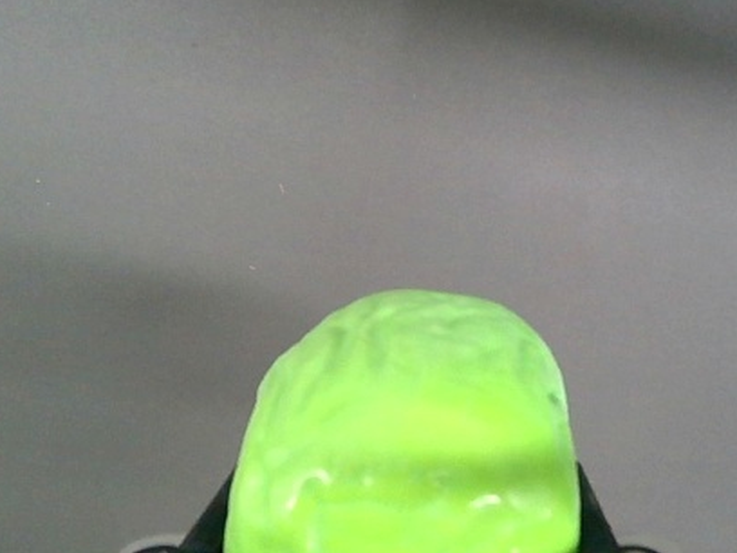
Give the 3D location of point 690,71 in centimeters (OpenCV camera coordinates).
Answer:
(24.0, -15.3, 49.3)

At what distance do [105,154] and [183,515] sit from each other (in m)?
0.283

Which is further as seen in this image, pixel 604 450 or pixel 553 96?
pixel 604 450

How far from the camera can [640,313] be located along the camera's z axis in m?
0.526

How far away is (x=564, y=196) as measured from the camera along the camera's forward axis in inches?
20.20

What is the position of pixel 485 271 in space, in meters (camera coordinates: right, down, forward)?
(0.089, -0.004, 0.525)

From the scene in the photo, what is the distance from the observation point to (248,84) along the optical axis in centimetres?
51.0

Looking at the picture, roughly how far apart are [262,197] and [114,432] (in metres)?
0.215

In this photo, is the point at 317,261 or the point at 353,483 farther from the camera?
the point at 317,261

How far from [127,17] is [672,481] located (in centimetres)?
54.6

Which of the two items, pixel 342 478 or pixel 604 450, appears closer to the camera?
pixel 342 478

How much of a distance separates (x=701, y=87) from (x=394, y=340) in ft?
1.518

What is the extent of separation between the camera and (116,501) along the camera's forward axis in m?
0.569

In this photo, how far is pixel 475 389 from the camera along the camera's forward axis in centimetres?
12.4

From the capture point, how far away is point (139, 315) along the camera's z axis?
1.782 feet

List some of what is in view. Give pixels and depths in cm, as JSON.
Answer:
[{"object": "bright green apple", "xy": [401, 497], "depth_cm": 11.5}]

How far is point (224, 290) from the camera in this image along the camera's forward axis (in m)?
0.537

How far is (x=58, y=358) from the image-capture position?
552 millimetres
